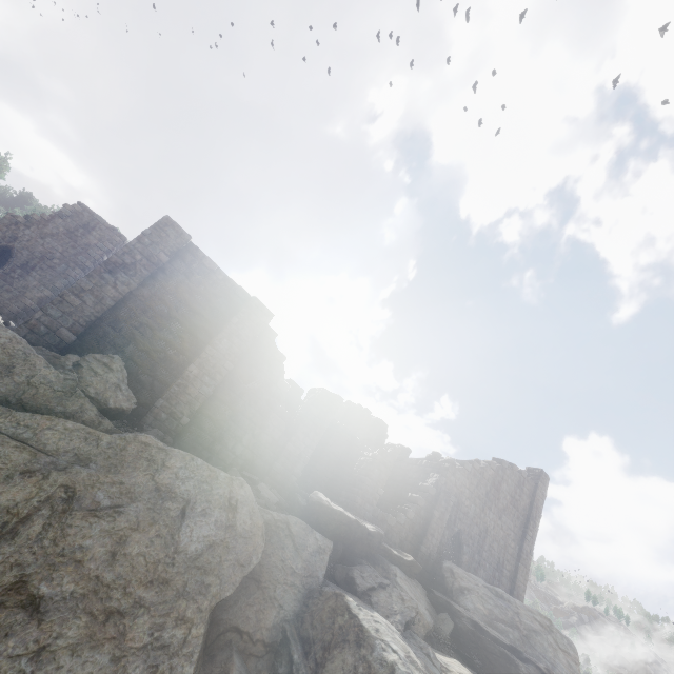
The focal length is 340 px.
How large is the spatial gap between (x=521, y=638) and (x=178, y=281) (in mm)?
21744

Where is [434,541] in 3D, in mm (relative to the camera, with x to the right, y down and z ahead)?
(5424, 11406, 18766)

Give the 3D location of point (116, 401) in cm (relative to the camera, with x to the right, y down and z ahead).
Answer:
(-639, 188, 977)

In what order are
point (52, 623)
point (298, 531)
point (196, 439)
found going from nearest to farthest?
point (52, 623)
point (298, 531)
point (196, 439)

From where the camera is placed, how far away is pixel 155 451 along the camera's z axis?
28.8 feet

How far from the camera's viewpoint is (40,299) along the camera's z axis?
23.5 m

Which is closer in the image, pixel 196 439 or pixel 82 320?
pixel 82 320

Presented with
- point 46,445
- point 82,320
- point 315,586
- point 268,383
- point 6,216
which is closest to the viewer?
point 46,445

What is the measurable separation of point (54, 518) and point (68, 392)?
3.62 metres

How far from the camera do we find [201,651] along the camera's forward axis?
688 centimetres

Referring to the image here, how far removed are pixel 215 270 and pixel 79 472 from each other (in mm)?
9340

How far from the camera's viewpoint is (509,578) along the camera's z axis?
2234cm

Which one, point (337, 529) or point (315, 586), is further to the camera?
point (337, 529)

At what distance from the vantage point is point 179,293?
13.7m

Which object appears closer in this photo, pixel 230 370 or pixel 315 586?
pixel 315 586

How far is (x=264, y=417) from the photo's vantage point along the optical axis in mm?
14859

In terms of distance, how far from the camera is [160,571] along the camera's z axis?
7219 millimetres

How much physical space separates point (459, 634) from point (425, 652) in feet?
20.2

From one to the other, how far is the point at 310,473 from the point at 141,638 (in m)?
14.8

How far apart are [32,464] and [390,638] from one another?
8958 mm

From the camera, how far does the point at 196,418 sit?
13.3 metres

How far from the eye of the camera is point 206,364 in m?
13.5

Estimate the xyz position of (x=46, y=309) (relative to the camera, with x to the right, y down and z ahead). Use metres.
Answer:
(-9.54, -0.92, 11.09)
